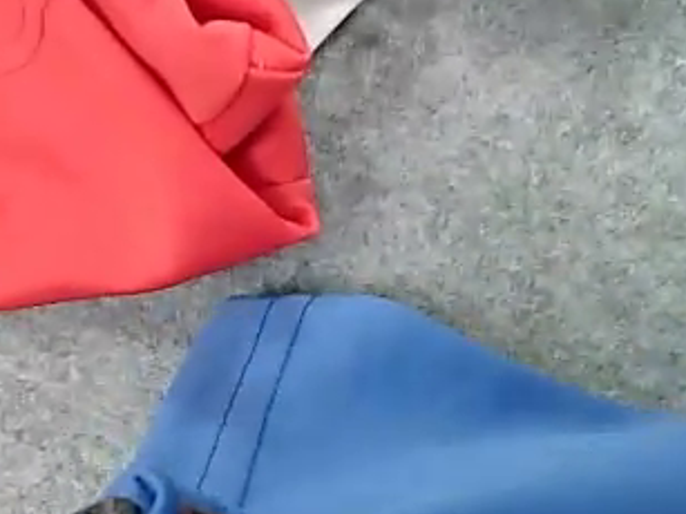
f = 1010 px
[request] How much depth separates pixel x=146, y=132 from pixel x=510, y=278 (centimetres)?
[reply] 5.1cm
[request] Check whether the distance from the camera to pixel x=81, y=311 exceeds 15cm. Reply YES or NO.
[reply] YES
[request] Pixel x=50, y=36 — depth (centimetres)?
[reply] 19.5cm
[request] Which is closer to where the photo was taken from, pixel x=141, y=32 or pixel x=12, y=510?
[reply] pixel x=141, y=32
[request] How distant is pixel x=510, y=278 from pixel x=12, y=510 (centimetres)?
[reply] 13.0cm
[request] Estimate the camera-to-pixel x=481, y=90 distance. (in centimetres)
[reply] 23.9cm
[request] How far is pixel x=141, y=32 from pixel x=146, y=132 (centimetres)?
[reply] 2.4cm
